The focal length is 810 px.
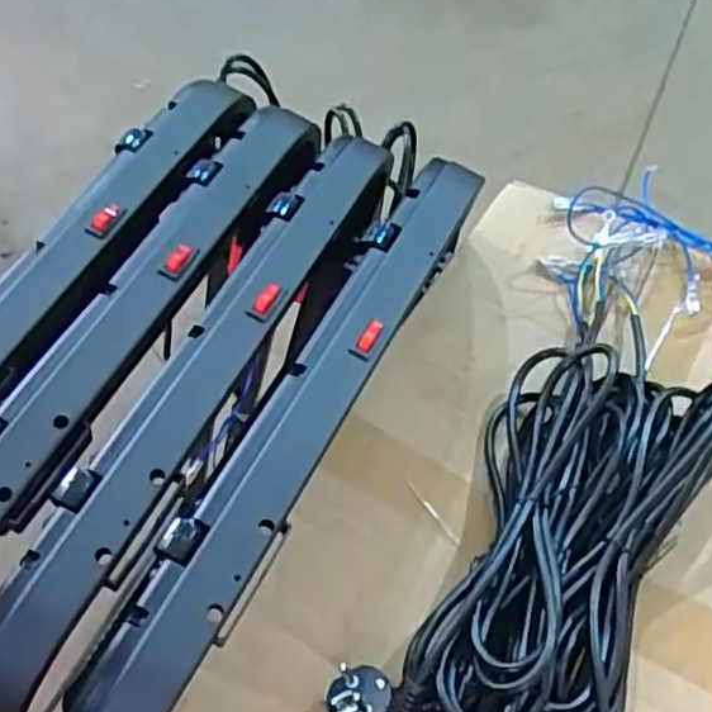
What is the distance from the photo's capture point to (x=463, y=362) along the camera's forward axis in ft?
1.97

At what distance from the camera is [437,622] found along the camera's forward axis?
0.45 metres

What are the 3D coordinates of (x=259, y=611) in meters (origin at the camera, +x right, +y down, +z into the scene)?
(-0.060, 0.158, 0.497)

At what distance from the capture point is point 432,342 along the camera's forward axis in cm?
60.7

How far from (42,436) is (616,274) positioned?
42.8 cm

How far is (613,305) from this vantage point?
2.024ft

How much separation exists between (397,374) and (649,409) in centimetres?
17.2

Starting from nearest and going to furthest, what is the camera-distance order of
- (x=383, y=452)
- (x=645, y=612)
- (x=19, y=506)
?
(x=19, y=506) → (x=645, y=612) → (x=383, y=452)

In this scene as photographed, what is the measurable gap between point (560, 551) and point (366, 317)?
0.18 metres

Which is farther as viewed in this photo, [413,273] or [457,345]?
[457,345]

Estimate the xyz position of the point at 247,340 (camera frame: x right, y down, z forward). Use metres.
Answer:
(-0.065, -0.009, 0.488)

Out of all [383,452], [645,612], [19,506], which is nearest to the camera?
[19,506]

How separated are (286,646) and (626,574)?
204mm

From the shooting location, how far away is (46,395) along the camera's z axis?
0.46 metres

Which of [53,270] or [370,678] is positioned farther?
[53,270]

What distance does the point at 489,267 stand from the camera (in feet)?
2.14

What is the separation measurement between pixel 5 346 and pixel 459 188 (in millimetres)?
305

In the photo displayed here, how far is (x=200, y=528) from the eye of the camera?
41.2cm

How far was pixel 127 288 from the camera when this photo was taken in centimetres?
51.4

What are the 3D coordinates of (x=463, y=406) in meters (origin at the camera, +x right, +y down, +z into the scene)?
(0.076, 0.036, 0.586)

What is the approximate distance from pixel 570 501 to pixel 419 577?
0.10 m

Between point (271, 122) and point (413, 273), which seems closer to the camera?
point (413, 273)

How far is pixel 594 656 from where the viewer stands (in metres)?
0.45
